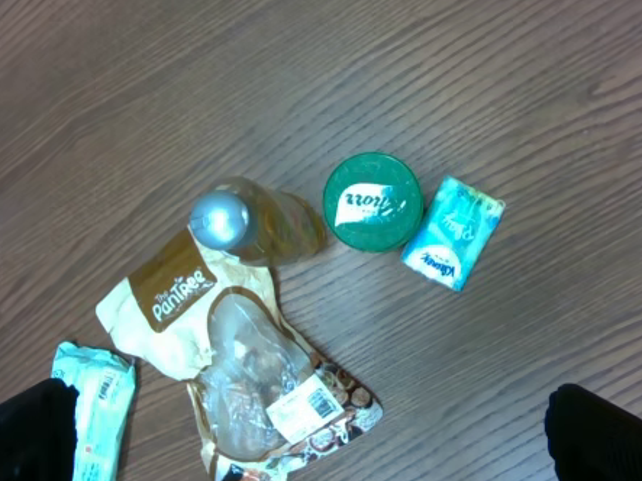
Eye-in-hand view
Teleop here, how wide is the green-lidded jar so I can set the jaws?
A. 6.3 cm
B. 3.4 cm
A
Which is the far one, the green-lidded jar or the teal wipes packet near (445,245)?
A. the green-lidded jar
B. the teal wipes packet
B
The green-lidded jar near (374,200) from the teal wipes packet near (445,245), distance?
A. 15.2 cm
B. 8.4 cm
B
